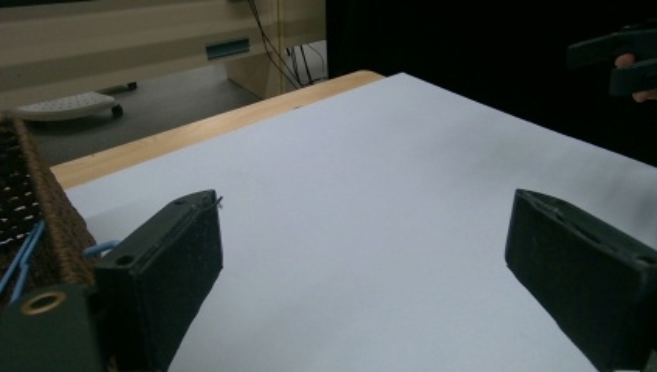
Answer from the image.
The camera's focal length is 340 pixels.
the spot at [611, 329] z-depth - 6.3 centimeters.
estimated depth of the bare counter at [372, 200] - 39.0 centimeters.
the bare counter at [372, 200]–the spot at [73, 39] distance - 127.1 centimeters.
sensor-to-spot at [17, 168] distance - 28.7 centimeters.
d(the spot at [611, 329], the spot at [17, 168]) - 39.4 centimeters.
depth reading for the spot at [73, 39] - 112.0 centimeters.
